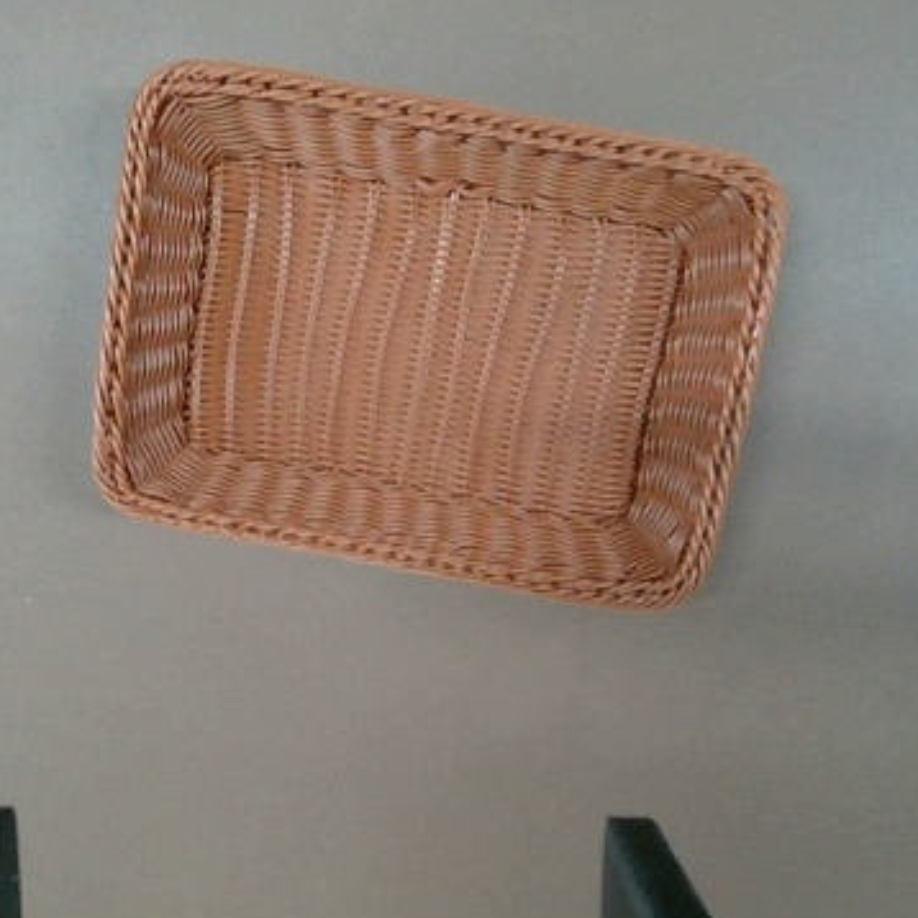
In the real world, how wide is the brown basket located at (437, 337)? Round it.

24 cm wide.

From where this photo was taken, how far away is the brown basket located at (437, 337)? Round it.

58 cm.

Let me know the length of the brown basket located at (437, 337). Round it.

Maybe 34 cm.

